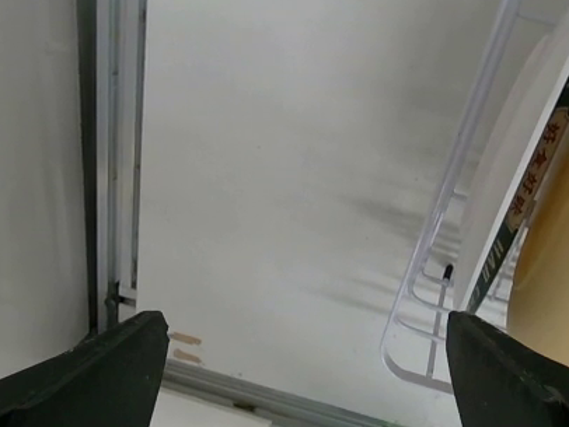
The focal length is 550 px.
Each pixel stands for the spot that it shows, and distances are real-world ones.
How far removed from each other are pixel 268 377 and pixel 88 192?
9.03 inches

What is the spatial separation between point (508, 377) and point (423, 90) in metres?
0.280

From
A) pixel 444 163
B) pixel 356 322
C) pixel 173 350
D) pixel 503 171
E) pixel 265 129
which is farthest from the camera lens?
pixel 173 350

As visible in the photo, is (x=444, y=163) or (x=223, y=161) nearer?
(x=444, y=163)

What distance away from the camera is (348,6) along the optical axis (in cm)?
34.6

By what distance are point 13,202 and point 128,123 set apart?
0.101m

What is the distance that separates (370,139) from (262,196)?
0.090 metres

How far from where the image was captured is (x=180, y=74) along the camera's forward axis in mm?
390

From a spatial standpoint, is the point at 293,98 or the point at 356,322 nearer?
the point at 293,98

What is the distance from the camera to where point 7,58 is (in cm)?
38.6

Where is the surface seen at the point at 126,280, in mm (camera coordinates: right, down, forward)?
(-136, 59, 482)

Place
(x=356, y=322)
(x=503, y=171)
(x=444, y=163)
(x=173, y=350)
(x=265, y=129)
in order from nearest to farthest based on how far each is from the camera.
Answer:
1. (x=503, y=171)
2. (x=444, y=163)
3. (x=265, y=129)
4. (x=356, y=322)
5. (x=173, y=350)

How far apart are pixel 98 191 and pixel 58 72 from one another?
0.102 metres

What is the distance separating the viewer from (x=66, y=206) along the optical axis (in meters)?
0.488

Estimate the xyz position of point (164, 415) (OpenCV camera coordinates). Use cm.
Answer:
(-11.2, 18.8, 50.3)

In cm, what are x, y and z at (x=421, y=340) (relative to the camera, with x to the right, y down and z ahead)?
(10.6, 9.9, 41.1)

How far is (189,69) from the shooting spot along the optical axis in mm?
387

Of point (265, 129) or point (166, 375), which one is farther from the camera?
point (166, 375)

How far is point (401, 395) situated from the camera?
17.03 inches

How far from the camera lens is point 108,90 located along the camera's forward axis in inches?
17.64

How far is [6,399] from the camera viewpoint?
0.088 m

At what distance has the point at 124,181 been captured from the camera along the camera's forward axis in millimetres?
448

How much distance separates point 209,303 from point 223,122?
0.149 m
